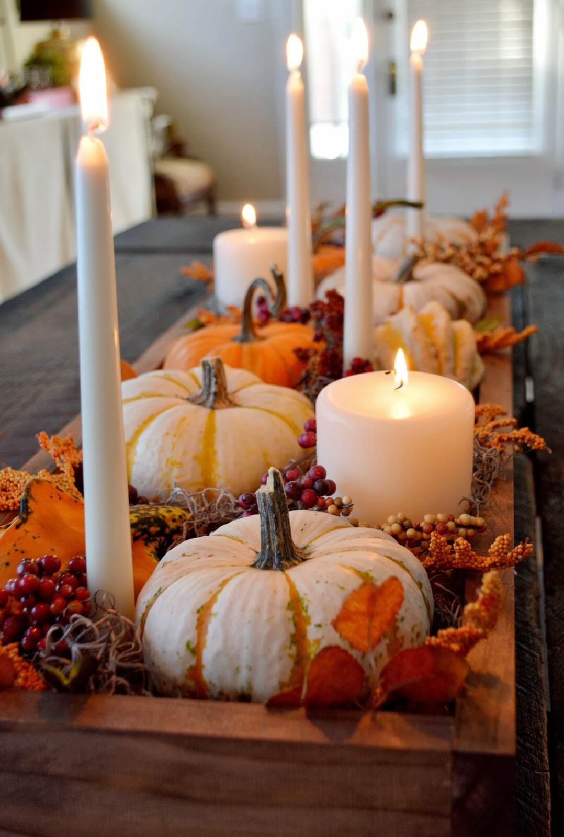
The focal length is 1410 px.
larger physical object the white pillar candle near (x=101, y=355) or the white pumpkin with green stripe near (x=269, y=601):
the white pillar candle
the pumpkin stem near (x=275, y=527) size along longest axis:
4.2 cm
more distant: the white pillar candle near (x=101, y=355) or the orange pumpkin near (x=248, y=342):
the orange pumpkin
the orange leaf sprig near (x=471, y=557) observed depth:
60.9 cm
